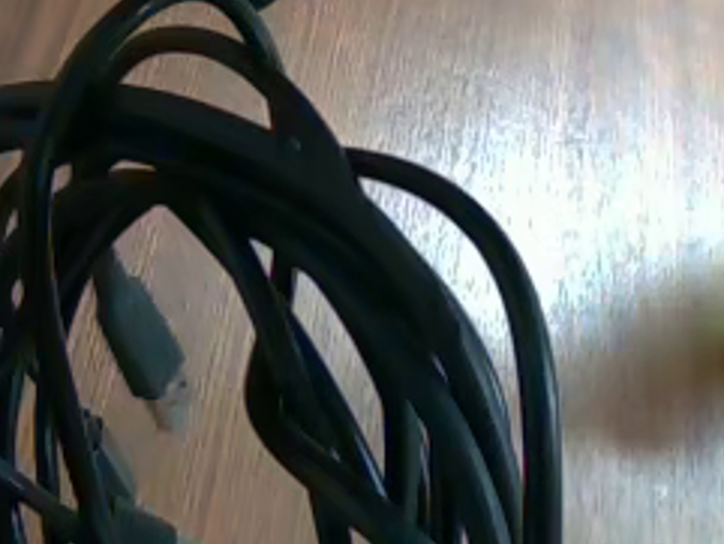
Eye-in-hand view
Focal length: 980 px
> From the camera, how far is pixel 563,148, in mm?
389 millimetres.
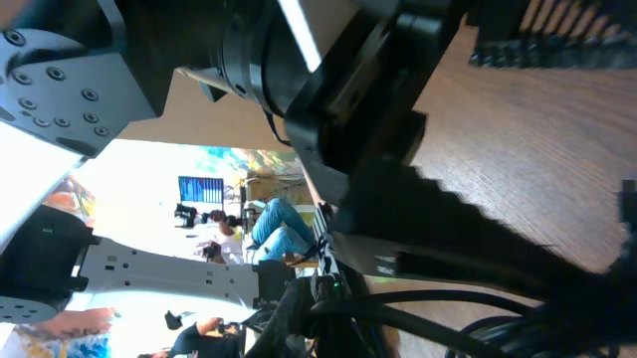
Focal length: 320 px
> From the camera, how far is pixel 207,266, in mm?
396 millimetres.
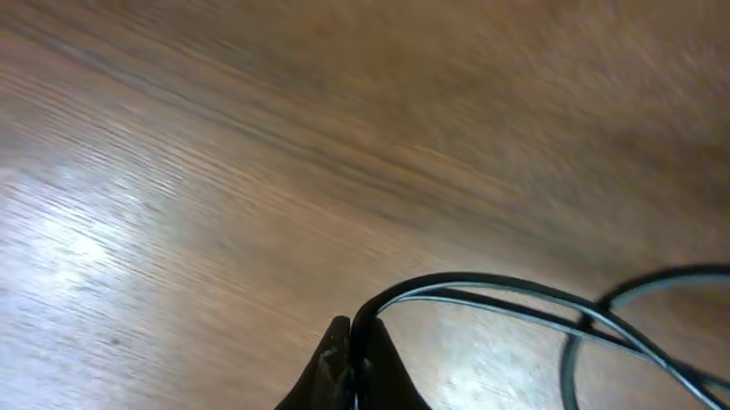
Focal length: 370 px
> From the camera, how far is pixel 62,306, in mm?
172 millimetres.
